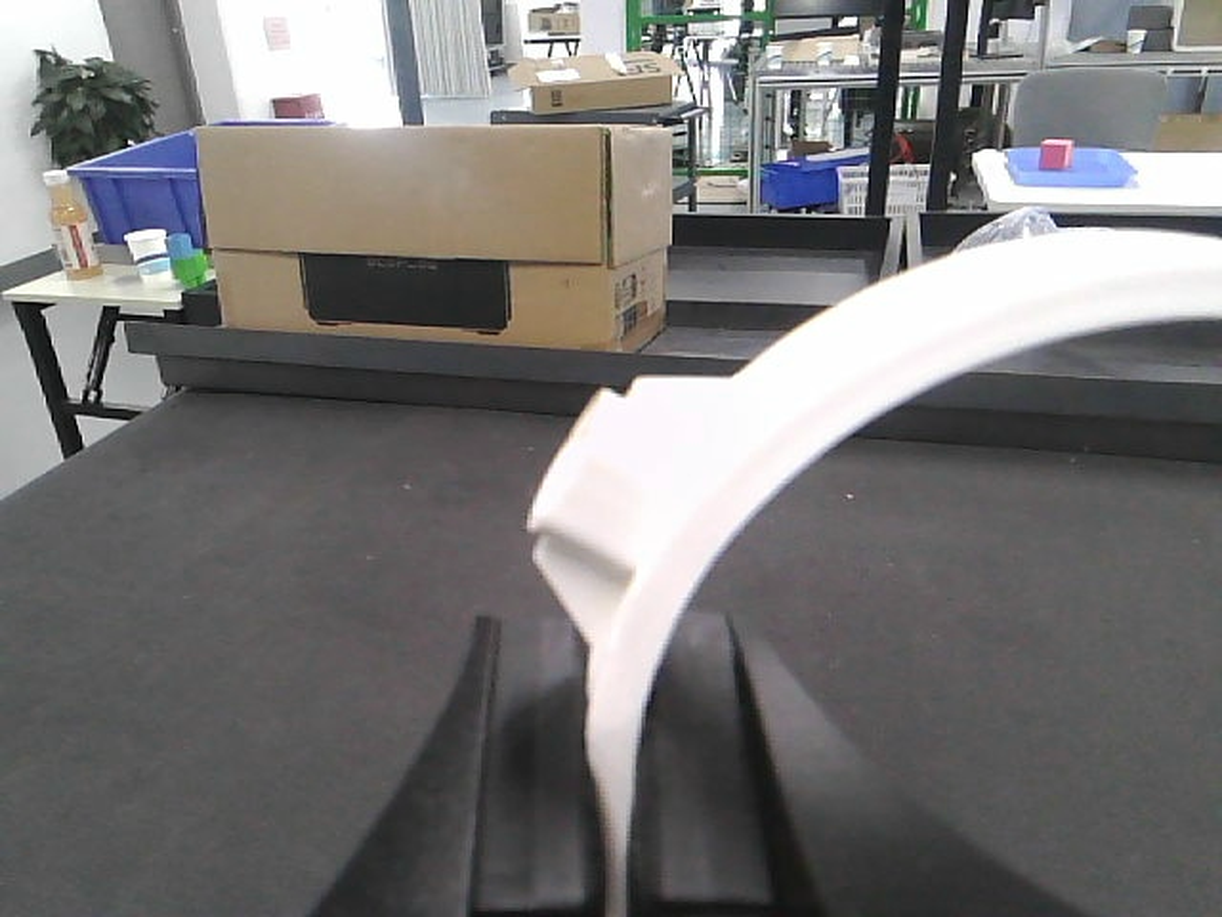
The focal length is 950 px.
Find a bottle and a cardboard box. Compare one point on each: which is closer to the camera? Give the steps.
Bottle: pixel (69, 218), depth ≈ 164.7 cm
Cardboard box: pixel (592, 306), depth ≈ 95.1 cm
Comparison: 95.1 < 164.7
Answer: cardboard box
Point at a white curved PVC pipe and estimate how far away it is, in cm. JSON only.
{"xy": [663, 469], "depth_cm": 9.2}
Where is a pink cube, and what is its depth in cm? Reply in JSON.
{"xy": [1054, 151], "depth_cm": 196.3}
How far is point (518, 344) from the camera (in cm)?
98.7
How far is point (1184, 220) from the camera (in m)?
1.611
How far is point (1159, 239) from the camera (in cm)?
9.8
